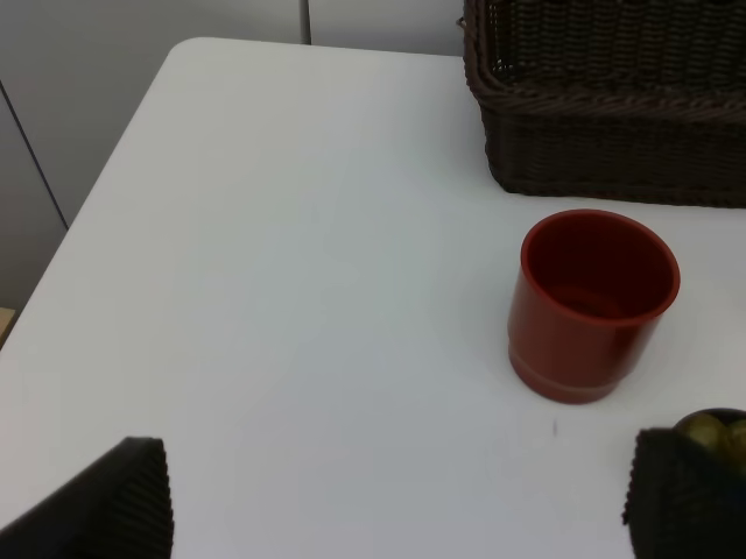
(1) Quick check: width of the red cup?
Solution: 7.4 cm
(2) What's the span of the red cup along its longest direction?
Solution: 10.9 cm
